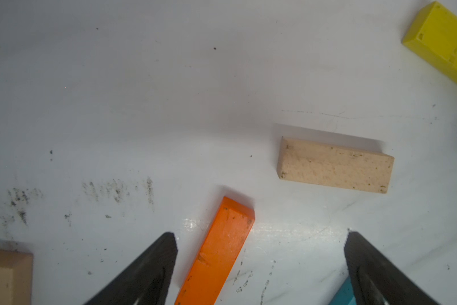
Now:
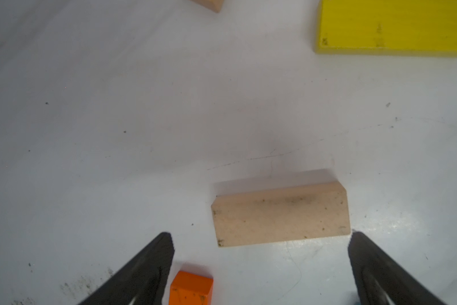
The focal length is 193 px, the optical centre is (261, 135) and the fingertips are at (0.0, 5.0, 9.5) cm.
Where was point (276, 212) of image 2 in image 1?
[338, 161]
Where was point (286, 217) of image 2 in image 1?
[345, 167]
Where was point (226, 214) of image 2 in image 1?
[297, 151]
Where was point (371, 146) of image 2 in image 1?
[413, 133]
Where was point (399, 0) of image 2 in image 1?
out of view
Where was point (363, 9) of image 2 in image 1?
[453, 27]
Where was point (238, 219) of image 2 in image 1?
[305, 158]
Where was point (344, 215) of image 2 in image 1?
[387, 177]
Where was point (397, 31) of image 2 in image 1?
out of view
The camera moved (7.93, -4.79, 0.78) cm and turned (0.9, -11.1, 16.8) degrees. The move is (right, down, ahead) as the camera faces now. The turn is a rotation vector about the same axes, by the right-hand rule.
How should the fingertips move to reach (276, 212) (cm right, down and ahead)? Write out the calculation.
Same point in image 1: (338, 161)
Lens distortion: small
With the camera's turn undone = (338, 161) rotated by (-0.9, 11.1, -16.8) degrees = (391, 135)
Shift in x = 391 - 276 = 115 px
Pixels from centre = 391 - 261 = 130 px
Depth = (focal length · move right - pixels from centre · move ahead) / shift = (193 · 7.93 - 130 · 0.78) / 115 = (1530.49 - 101.4) / 115 = 1429.09 / 115 = 12.4 cm
Right of the camera ≈ 1.0 cm
Down from the camera ≈ 4.7 cm
From the fingertips = (right, down, depth) - fingertips = (1.0, 4.7, 12.4) - (0.0, 5.0, 9.5) = (1.0, -0.3, 2.9) cm
Would the fingertips close on that exact spot? no
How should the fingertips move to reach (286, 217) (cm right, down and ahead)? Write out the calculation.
Same point in image 1: (345, 167)
Lens distortion: small
With the camera's turn undone = (345, 167) rotated by (-0.9, 11.1, -16.8) degrees = (401, 139)
Shift in x = 401 - 286 = 115 px
Pixels from centre = 401 - 261 = 140 px
Depth = (focal length · move right - pixels from centre · move ahead) / shift = (193 · 7.93 - 140 · 0.78) / 115 = (1530.49 - 109.2) / 115 = 1421.29 / 115 = 12.4 cm
Right of the camera ≈ 1.6 cm
Down from the camera ≈ 4.9 cm
From the fingertips = (right, down, depth) - fingertips = (1.6, 4.9, 12.4) - (0.0, 5.0, 9.5) = (1.6, -0.1, 2.9) cm
Would the fingertips close on that exact spot? no
